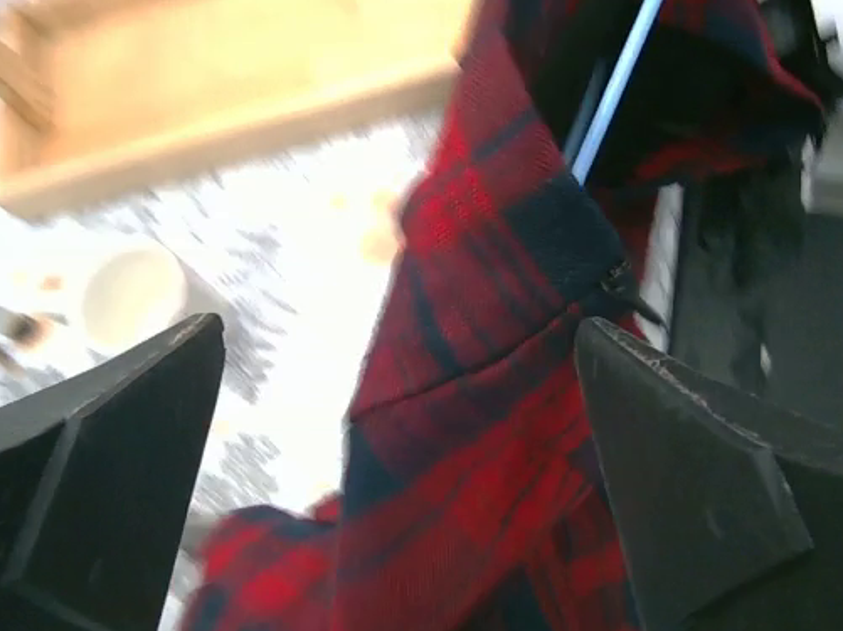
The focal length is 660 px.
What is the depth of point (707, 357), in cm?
47.8
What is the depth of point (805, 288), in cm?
48.5
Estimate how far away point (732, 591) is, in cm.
8.0
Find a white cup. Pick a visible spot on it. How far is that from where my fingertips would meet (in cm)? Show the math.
Where the fingertips would meet: pixel (398, 331), depth ≈ 14.9 cm
White cup: pixel (135, 288), depth ≈ 45.0 cm
Ahead = object depth - fingertip depth = 45.0 - 14.9 = 30.1 cm
Right of the fingertips ≈ -18.2 cm
Down from the fingertips ≈ 0.7 cm
Straight-line distance = √(ahead² + right² + down²) = √(30.1² + (-18.2)² + 0.7²) = 35.2 cm
